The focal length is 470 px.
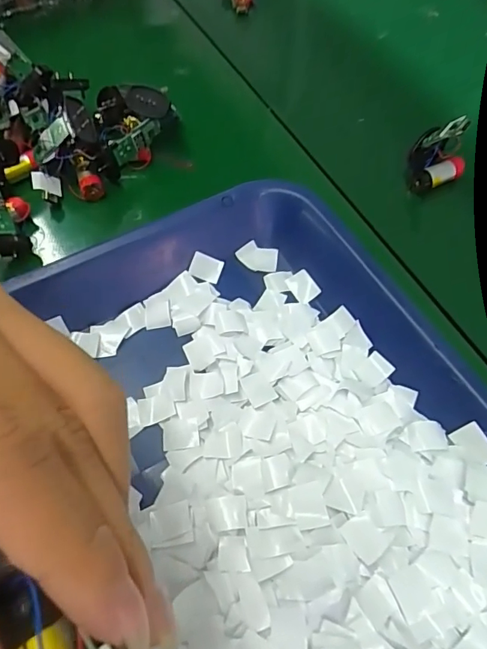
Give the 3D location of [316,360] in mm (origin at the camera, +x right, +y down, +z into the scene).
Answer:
(42, 20, 268)

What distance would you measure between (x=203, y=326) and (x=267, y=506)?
0.350ft

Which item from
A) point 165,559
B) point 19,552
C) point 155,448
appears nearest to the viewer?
point 19,552

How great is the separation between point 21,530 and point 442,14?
0.855 metres

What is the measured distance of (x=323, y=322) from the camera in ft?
0.918

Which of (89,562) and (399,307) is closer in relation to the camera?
(89,562)

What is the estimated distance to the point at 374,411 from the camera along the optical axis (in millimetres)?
244

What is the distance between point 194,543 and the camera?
0.715 feet

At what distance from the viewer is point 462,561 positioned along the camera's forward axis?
0.675ft

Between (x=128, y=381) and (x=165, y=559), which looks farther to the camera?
(x=128, y=381)

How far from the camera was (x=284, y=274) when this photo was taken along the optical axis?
0.300m

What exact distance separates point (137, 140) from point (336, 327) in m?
0.192

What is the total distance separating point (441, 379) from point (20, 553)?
0.211 m

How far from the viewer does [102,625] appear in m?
0.090

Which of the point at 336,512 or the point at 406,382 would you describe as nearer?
the point at 336,512

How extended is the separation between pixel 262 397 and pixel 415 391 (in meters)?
0.082

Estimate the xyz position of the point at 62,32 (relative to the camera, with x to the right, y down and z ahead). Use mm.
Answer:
(-182, -294, 473)

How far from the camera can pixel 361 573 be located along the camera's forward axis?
206mm

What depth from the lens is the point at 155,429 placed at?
25.0cm

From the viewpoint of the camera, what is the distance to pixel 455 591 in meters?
0.198

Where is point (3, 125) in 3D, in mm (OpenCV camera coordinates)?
(-167, -139, 328)

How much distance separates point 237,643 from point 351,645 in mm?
47

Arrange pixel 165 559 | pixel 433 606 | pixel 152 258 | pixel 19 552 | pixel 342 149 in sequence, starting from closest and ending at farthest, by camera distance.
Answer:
pixel 19 552
pixel 433 606
pixel 165 559
pixel 152 258
pixel 342 149
